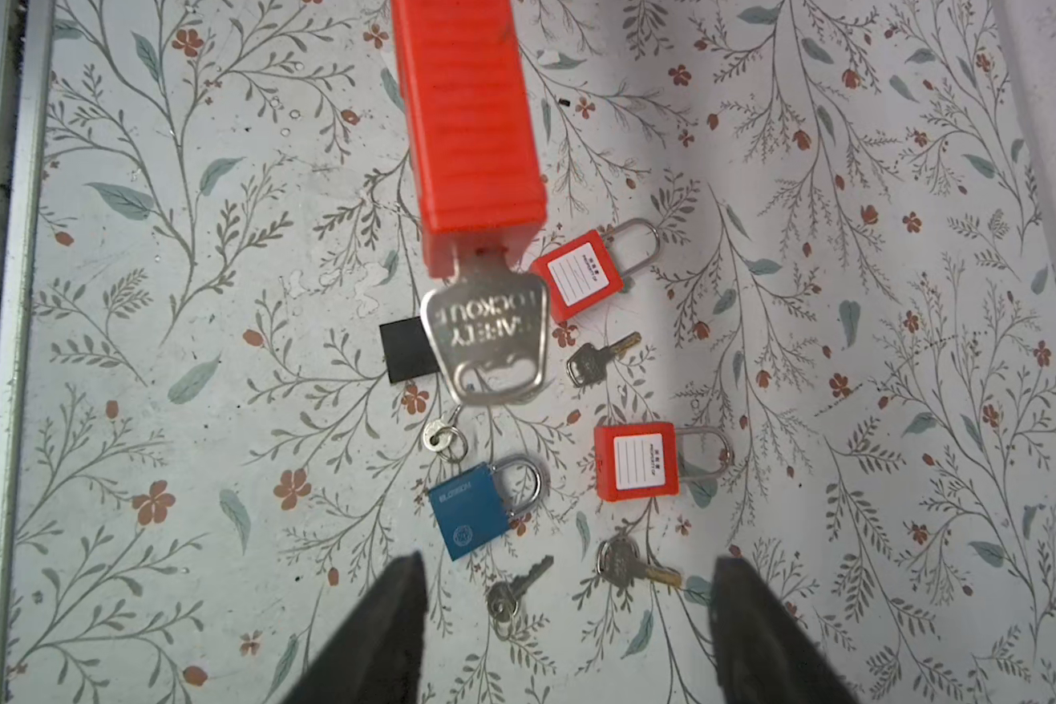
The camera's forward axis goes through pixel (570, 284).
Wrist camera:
**Question:** Relative to the camera, where is the key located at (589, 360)? Axes are x right, y down, z forward; units are millimetres.
**Answer:** (11, 48, 337)

